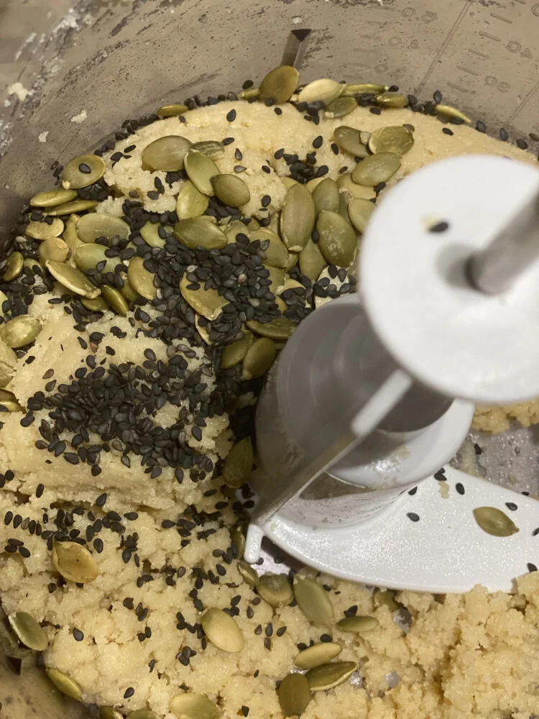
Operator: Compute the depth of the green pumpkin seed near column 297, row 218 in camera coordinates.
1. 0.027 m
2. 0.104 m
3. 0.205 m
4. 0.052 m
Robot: 3
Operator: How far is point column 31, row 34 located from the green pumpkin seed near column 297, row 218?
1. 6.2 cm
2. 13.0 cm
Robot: 1
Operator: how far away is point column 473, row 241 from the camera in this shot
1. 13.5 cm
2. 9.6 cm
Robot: 1
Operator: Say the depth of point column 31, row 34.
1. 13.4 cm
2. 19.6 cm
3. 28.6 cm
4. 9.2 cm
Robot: 2
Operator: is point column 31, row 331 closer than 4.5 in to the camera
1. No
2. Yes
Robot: 1
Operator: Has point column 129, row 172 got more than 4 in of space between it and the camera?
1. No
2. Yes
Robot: 2
